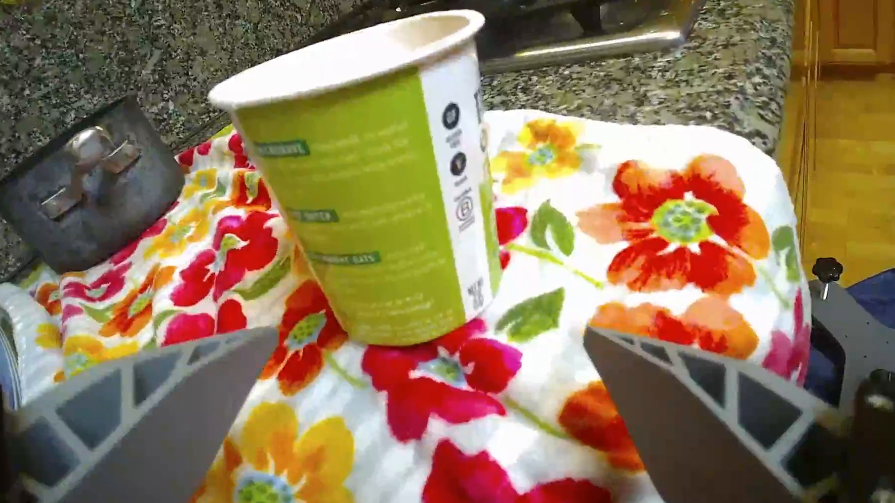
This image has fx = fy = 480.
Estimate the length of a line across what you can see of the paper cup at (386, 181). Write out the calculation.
Physical span ~ 11.9 cm
Opposite edges: (339, 36), (437, 337)
Span in the image = sqrt((437 - 339)**2 + (337 - 36)**2) = 317 px
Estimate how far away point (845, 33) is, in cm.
138.4
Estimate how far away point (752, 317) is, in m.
0.14
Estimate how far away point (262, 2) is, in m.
0.67
